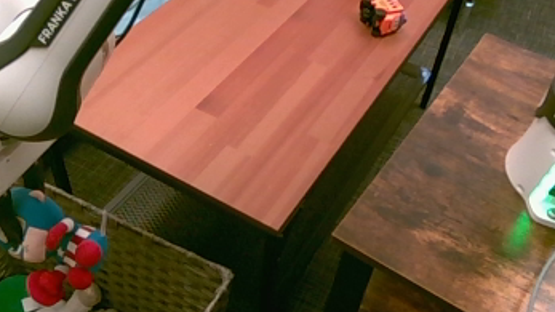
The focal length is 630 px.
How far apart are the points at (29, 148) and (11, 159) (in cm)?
3.2
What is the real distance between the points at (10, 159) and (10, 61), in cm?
21.8
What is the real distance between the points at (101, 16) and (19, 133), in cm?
13.6
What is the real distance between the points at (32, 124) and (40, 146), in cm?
22.5
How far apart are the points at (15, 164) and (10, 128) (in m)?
0.18
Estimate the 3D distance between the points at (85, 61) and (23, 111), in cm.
7.1
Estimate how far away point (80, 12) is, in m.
0.52
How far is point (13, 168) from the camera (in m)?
0.72
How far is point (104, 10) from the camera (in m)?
0.52
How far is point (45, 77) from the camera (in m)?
0.54
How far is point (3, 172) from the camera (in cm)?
71.0
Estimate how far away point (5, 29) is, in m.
0.62
